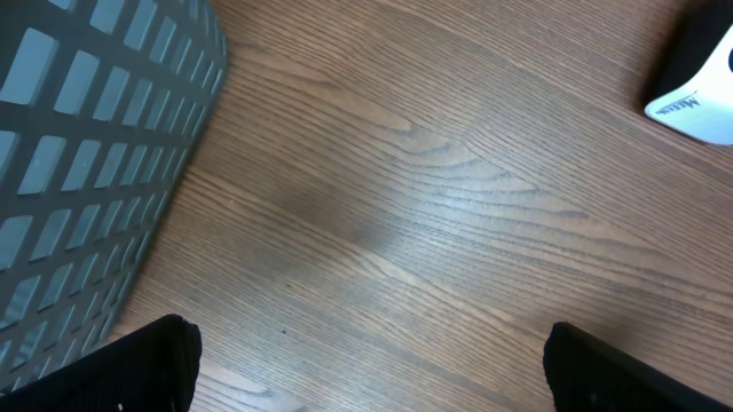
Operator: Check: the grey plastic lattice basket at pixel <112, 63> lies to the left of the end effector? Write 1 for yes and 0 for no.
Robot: 1
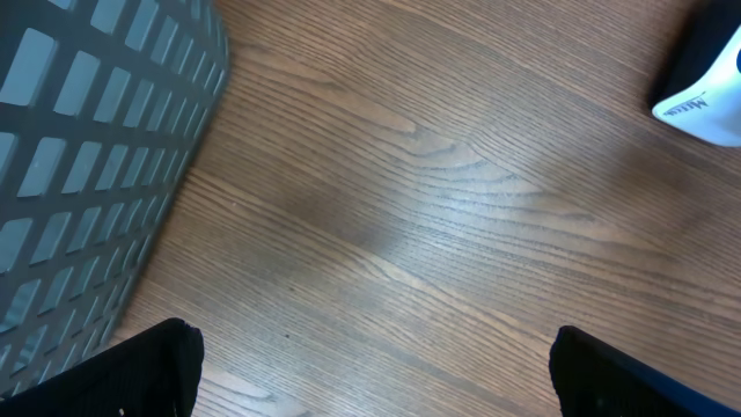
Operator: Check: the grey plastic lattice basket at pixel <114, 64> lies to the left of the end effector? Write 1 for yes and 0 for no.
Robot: 1
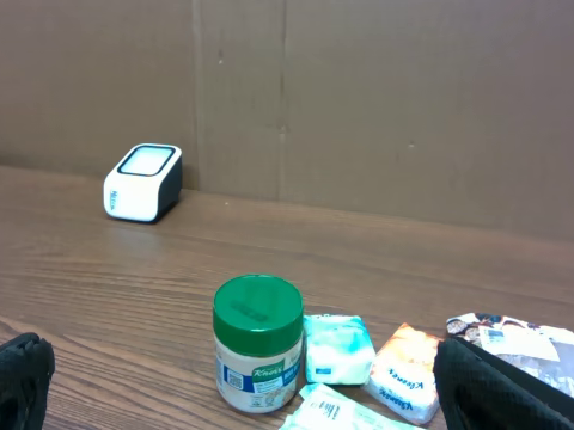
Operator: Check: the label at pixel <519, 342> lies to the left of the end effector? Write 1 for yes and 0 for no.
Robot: 0
